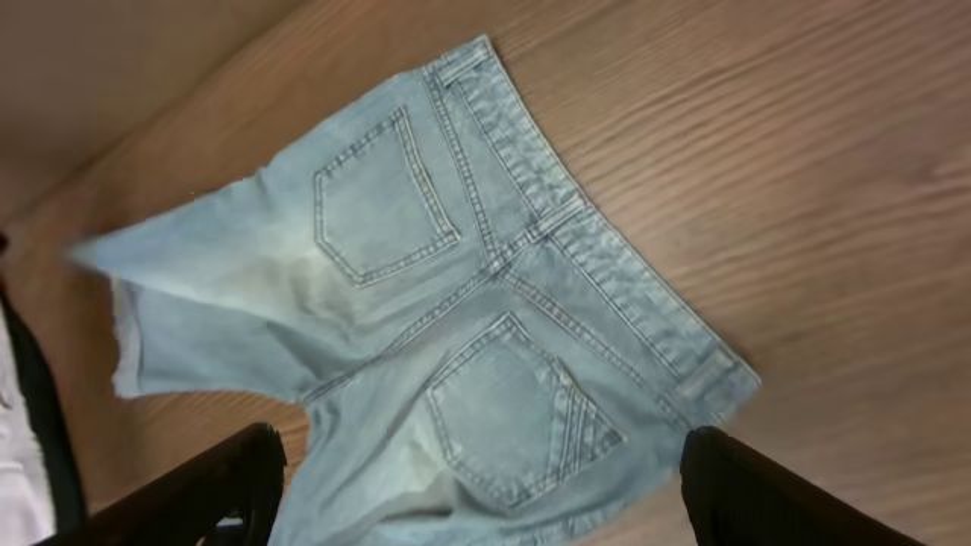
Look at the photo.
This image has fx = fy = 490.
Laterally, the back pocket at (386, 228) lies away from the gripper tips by 0.088 m to the left.
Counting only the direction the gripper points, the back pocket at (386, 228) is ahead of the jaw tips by 0.346 m.
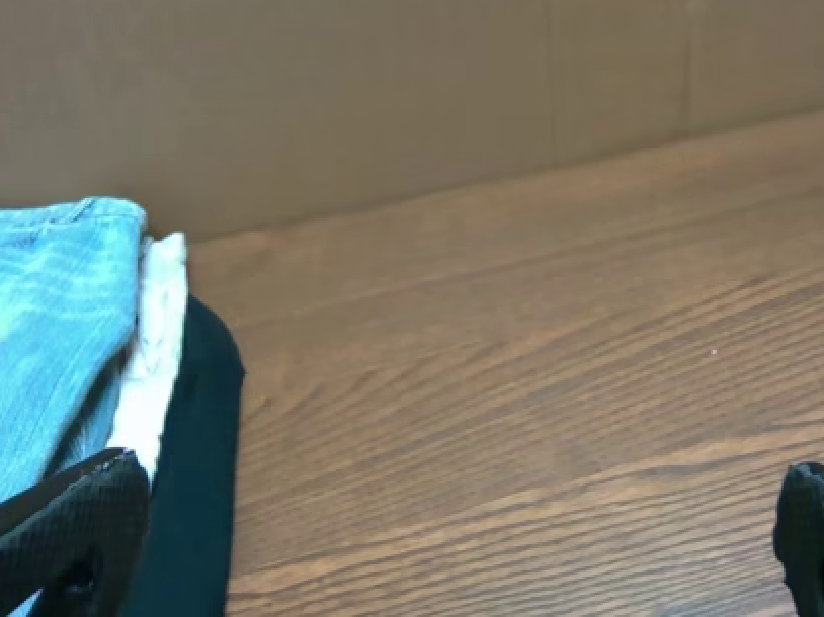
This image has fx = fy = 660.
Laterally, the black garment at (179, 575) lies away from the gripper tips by 0.127 m to the left.
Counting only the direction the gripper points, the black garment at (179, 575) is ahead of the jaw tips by 0.124 m.
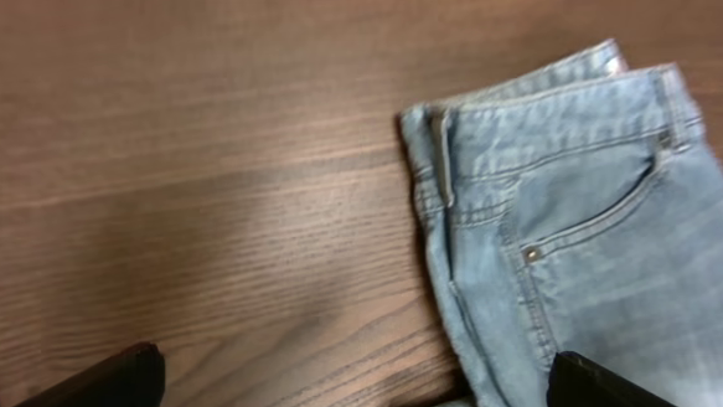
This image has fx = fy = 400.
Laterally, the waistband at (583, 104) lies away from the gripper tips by 0.128 m to the right.
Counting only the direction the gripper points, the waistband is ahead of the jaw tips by 0.166 m.
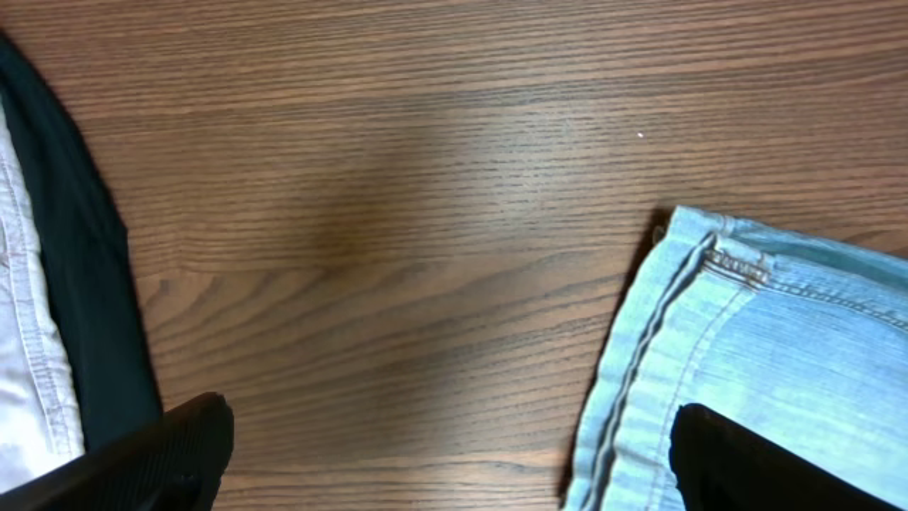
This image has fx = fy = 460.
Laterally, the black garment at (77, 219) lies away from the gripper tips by 0.206 m to the left.
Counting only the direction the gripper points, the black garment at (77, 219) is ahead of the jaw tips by 0.160 m.
